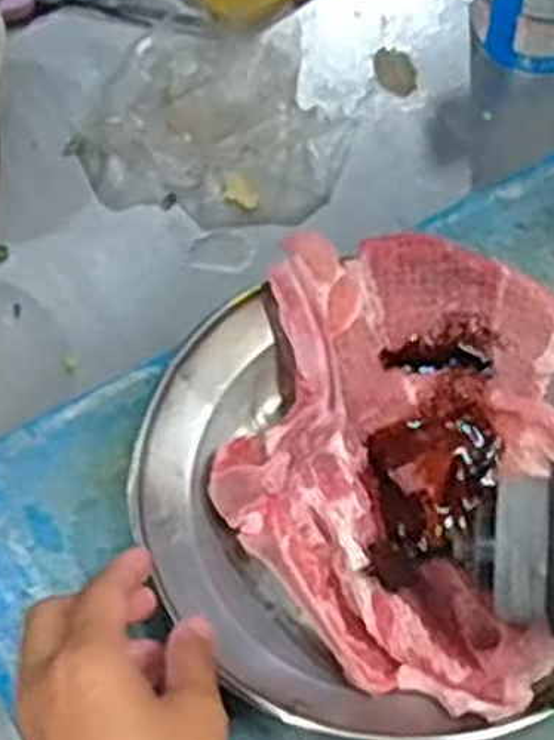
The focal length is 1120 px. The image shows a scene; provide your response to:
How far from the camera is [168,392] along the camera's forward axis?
1.659ft

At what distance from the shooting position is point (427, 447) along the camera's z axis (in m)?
0.50

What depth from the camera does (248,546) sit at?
48.4cm

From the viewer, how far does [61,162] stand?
0.61 m

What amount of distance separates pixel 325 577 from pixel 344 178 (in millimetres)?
226

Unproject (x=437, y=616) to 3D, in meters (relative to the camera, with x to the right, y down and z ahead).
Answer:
(0.067, 0.103, 0.463)

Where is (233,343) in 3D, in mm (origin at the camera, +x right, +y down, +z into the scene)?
(-19, -12, 520)

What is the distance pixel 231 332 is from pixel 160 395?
45 millimetres

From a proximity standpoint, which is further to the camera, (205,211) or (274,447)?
(205,211)

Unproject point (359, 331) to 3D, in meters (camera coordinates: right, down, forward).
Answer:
(0.039, -0.018, 0.525)

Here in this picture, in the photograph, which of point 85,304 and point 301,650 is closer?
point 301,650

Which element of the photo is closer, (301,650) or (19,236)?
(301,650)

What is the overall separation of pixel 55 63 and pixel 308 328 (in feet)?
0.77

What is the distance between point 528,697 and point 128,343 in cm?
26.1

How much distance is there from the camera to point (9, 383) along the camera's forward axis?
1.842ft

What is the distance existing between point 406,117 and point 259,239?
0.356ft

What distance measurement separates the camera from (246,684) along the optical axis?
0.44 m

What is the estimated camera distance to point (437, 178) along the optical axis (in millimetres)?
594

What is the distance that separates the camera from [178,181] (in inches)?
23.59

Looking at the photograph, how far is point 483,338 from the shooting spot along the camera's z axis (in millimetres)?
515

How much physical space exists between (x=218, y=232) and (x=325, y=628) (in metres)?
0.22
